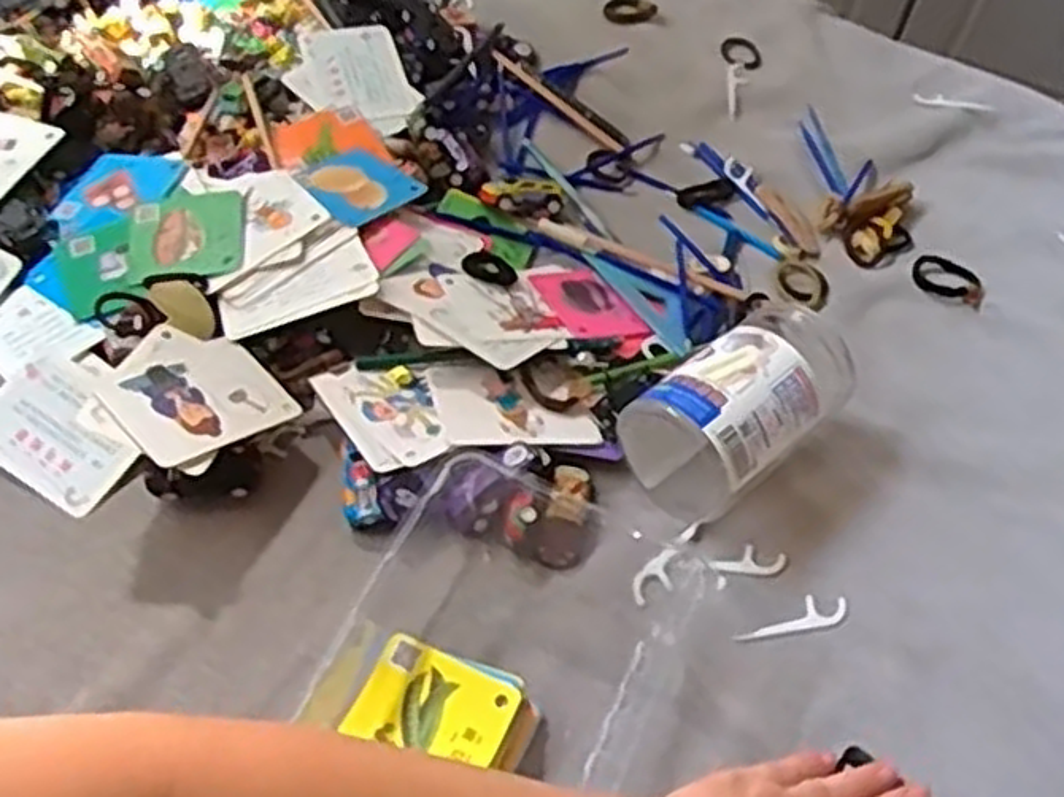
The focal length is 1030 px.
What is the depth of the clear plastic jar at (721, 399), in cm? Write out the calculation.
Edges: (642, 487), (837, 332)
Actual size ≈ 15.4 cm
Size in the image = sqrt((837 - 642)^2 + (487 - 332)^2) = 249 px
Depth = focal length * actual size / size in the image = 1030 * 15.4 / 249 = 63.7 cm
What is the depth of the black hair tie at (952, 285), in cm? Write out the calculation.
Edges: (911, 268), (984, 292)
Actual size ≈ 5.9 cm
Size in the image = sqrt((984 - 911)^2 + (292 - 268)^2) = 77 px
Depth = focal length * actual size / size in the image = 1030 * 5.9 / 77 = 78.9 cm
